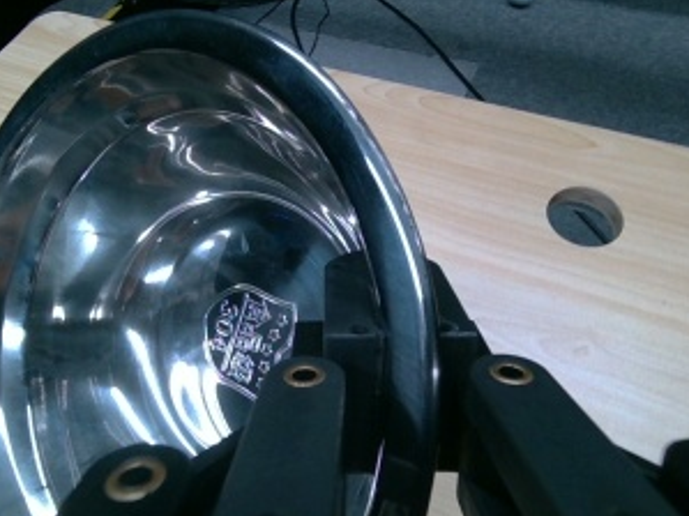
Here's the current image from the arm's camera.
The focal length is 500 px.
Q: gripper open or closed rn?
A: It's closed on the rim of the metal bowl, with a finger on each side.
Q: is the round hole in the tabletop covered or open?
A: The round hole in the tabletop is open.
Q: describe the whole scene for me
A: A shiny metal bowl with an emblem stamped on its inside is tilted in view, with black gripper fingers at its rim. Behind it is a light wood tabletop with a round hole, and beyond that a grey floor with dark cables.
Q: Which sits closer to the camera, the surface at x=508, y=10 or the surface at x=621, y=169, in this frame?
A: The surface at x=621, y=169
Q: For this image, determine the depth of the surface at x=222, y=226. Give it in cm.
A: 17.3 cm
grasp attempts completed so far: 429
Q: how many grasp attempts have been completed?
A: 429 grasp attempts have been completed.
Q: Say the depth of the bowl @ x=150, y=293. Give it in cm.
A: 17.9 cm
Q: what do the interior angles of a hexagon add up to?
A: The interior angles of a hexagon add up to 720 degrees.
